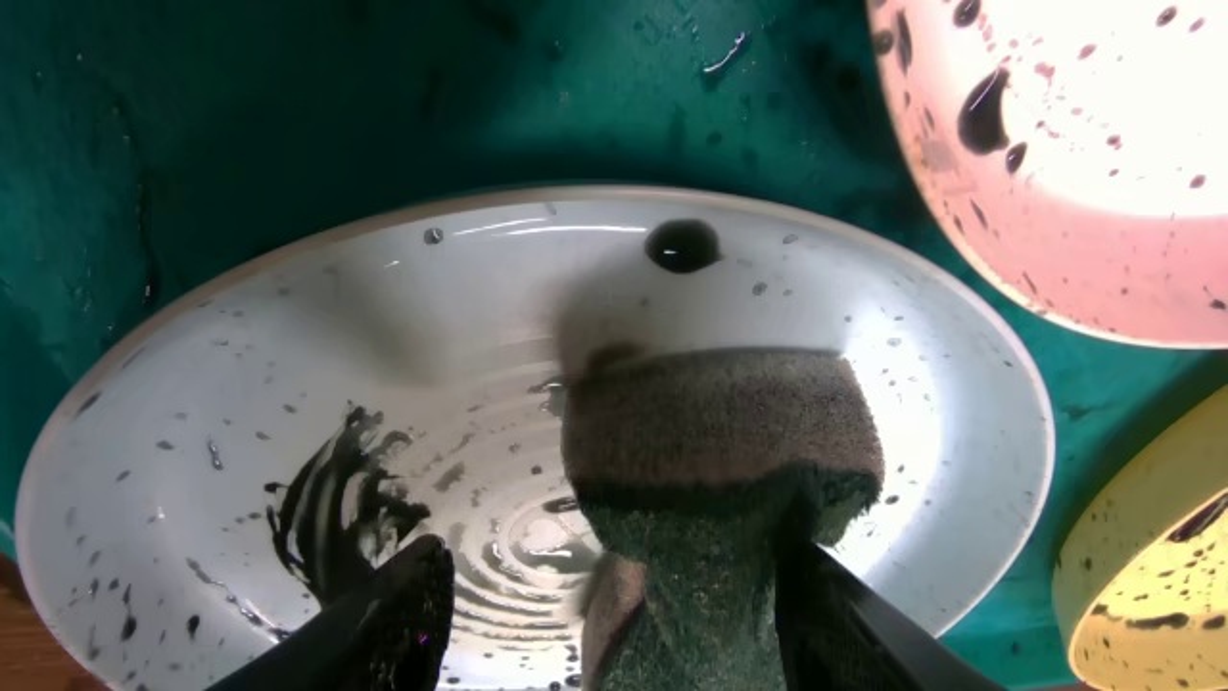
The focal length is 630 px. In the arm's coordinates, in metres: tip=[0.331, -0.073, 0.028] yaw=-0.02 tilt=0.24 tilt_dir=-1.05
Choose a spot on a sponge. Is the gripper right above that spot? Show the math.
Sponge: at (720, 452)
Where the gripper would land: (592, 430)
Error right in the image ~ 0.016 m
Error up in the image ~ 0.018 m (as if seen from straight overhead; perspective puts the point's pixel below the landing spot)
Image right, in the arm's axes = (cos(yaw), sin(yaw)) = (cos(-0.02), sin(-0.02)) = (1.000, -0.020)
Image up, in the arm's axes = (-sin(yaw), cos(yaw)) = (0.020, 1.000)
Move = error right * image right + error up * image up = 0.016 * (1.000, -0.020) + 0.018 * (0.020, 1.000) = (0.016, 0.018) m
New position = tip + move = (0.331, -0.073) + (0.016, 0.018) = (0.347, -0.055) m
Distance to move = sqrt(0.016**2 + 0.018**2) = 0.024 m
Lined up (within 0.02 m)? 0.024 >= 0.02, so no
